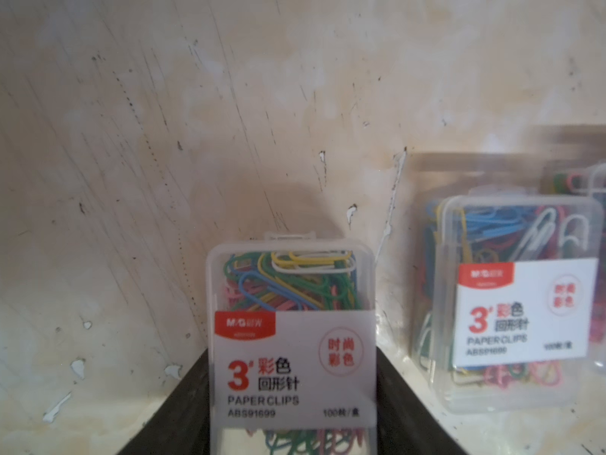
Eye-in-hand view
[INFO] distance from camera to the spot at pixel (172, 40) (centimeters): 8.1
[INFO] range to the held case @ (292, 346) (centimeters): 7.2
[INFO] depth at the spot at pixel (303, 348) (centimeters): 7.2
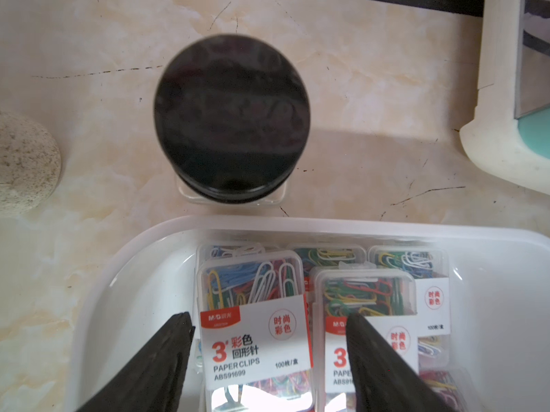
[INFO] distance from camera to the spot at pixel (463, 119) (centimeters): 18.9
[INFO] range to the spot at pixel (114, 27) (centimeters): 15.1
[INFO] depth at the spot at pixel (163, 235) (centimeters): 9.1
